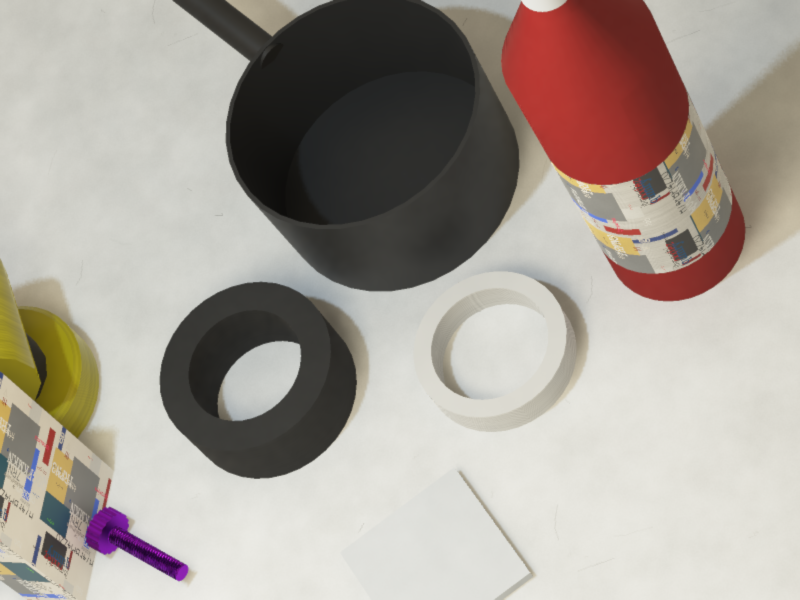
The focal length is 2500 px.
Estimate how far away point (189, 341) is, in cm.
159.0
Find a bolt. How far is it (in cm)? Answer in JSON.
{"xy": [117, 535], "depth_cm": 157.9}
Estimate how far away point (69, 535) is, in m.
1.57
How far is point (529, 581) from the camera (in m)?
1.49
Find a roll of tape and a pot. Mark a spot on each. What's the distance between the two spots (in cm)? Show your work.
Roll of tape: pixel (220, 348), depth ≈ 160.9 cm
Pot: pixel (368, 138), depth ≈ 166.6 cm
Gap in the image plane ≈ 16.8 cm
Depth gap = 166.6 − 160.9 = 5.7 cm
Total distance = √(gap in the image plane² + depth gap²) = √(16.8² + 5.7²) = 17.7 cm
